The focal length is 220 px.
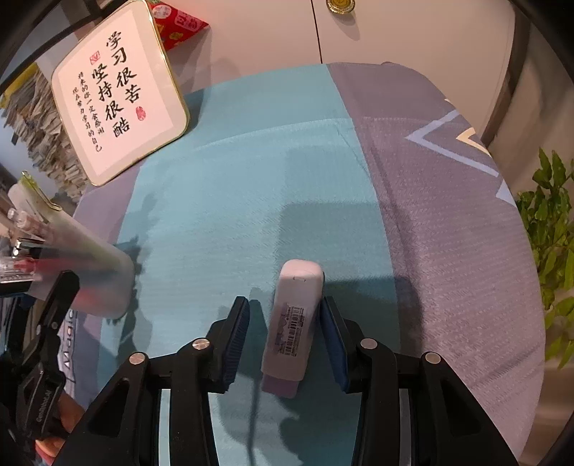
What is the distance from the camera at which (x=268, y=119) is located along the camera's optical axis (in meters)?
0.21

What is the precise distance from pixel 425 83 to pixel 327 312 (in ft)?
1.13

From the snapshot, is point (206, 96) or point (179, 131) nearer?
point (179, 131)

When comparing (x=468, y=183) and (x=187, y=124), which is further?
(x=187, y=124)

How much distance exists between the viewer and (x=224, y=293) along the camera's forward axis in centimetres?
14.2

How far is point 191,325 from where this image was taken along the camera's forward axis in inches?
5.36

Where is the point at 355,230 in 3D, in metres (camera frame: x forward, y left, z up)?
(0.143, -0.047, 0.010)

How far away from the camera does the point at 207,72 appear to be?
1.337 feet

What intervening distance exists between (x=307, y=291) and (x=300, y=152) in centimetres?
12.4

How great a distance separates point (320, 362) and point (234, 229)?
10.9cm

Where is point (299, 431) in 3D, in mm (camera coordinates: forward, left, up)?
(96, -8, -110)

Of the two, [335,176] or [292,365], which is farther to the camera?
[335,176]

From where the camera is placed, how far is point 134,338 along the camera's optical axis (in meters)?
0.14

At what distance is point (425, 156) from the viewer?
15.7 centimetres

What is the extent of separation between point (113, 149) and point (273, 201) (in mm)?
253

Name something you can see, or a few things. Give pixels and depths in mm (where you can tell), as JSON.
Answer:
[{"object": "purple sleeve", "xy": [280, 386], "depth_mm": 102}, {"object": "leafy green plant", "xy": [553, 229]}]

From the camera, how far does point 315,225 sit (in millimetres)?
150

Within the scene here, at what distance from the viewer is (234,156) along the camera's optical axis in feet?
0.64
